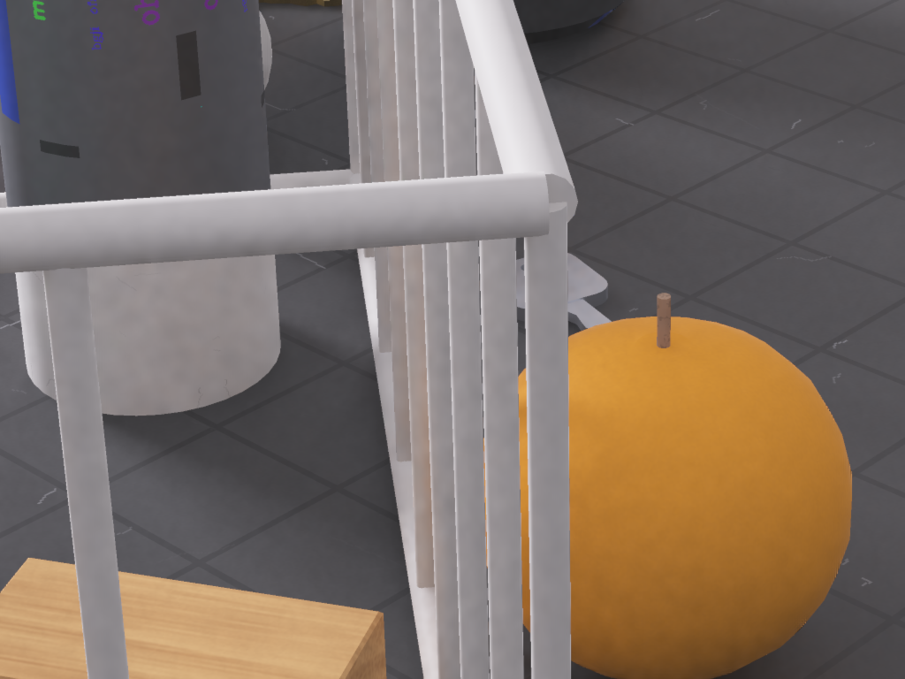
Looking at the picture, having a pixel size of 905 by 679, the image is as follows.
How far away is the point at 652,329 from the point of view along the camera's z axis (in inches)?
20.05

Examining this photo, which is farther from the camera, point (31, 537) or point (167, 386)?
point (167, 386)

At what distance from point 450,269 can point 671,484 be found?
101mm

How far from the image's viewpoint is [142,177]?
0.590 meters

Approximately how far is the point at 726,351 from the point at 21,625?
0.138m

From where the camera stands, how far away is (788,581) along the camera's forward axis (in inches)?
19.42

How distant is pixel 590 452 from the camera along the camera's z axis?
488mm

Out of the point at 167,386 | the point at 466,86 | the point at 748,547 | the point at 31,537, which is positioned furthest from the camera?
the point at 167,386

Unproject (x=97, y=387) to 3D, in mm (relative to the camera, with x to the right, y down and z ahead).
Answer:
(-38, 5, 290)

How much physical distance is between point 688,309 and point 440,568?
0.630ft

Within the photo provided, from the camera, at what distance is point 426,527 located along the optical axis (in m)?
0.532

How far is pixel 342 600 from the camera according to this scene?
1.805 ft

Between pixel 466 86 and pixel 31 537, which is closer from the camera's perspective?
pixel 466 86

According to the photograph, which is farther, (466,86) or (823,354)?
(823,354)

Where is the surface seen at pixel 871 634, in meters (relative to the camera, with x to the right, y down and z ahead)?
(0.082, 0.058, 0.535)

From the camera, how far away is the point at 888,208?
70.2cm

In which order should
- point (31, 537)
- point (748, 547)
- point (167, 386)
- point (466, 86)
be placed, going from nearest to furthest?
point (466, 86)
point (748, 547)
point (31, 537)
point (167, 386)

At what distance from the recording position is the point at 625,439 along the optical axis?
0.487 m

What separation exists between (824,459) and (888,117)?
27.2cm

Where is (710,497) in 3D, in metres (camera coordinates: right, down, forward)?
(0.046, 0.028, 0.484)

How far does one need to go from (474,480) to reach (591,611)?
86mm

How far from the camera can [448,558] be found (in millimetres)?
478

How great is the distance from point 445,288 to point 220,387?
6.97 inches
